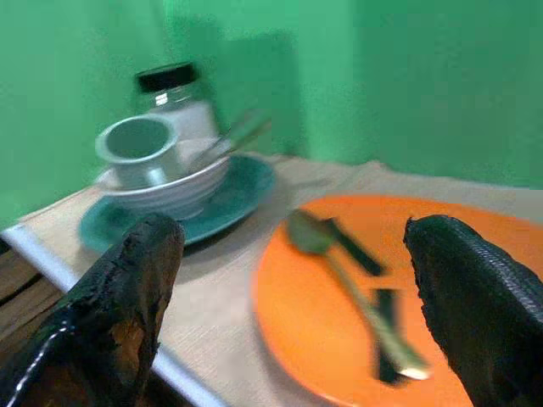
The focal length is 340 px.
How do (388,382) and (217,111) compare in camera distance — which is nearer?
(388,382)

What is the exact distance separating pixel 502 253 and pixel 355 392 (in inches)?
5.97

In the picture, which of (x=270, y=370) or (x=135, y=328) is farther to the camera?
(x=270, y=370)

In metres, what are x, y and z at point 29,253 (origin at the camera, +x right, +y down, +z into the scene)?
(-0.280, 0.062, 0.394)

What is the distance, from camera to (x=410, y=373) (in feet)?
0.642

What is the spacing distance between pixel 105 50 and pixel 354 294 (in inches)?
19.98

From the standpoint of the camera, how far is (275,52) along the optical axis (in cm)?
45.3

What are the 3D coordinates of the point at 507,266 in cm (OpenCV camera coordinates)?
(4.7, 1.3, 6.8)

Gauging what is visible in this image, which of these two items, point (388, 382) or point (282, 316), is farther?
point (282, 316)

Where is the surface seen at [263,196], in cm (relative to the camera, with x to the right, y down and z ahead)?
(-0.8, -0.4, 35.4)

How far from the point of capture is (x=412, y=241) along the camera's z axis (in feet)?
0.313

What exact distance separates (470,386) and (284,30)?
1.448 feet

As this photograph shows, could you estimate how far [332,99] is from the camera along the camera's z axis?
1.412ft

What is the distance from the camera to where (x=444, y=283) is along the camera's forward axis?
0.264 feet

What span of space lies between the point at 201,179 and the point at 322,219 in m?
0.128

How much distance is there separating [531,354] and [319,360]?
6.72 inches

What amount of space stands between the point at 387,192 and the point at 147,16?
0.467 meters

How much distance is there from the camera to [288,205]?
15.52 inches

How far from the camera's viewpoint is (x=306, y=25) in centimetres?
41.2

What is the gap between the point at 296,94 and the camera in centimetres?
45.8

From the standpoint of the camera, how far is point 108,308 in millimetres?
62

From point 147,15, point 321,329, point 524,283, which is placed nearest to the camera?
point 524,283

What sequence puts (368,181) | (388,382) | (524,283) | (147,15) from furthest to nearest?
(147,15) → (368,181) → (388,382) → (524,283)
